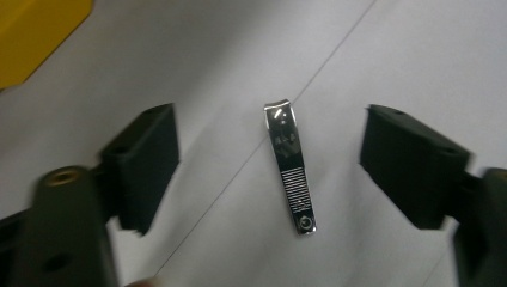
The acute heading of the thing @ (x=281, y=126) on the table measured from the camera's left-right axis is 78°.
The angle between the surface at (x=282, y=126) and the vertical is 80°.
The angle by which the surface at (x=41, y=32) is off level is 90°.
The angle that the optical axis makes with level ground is 82°.
